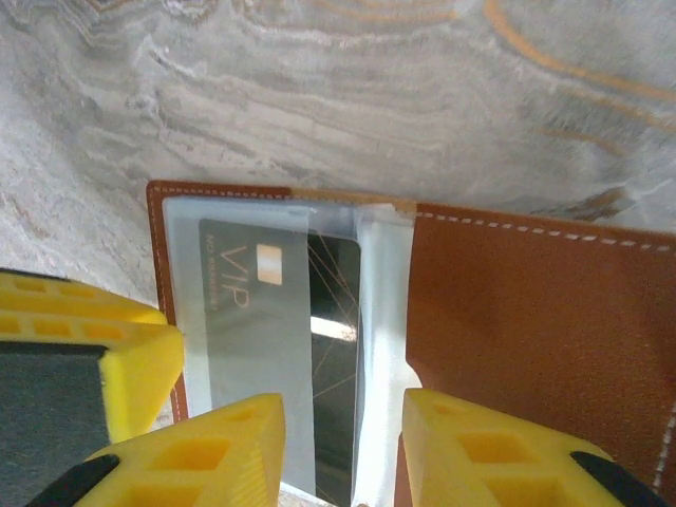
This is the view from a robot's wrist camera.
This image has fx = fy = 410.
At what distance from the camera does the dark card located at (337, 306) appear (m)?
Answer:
Roughly 0.111m.
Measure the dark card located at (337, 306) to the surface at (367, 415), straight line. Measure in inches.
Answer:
Best guess: 1.3in.
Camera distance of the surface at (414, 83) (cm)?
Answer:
The depth is 10.1cm.
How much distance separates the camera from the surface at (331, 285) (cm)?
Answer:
Approximately 11.0cm.
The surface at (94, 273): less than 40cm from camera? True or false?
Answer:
true
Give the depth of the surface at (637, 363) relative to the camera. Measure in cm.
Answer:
The surface at (637, 363) sits about 8.7cm away.
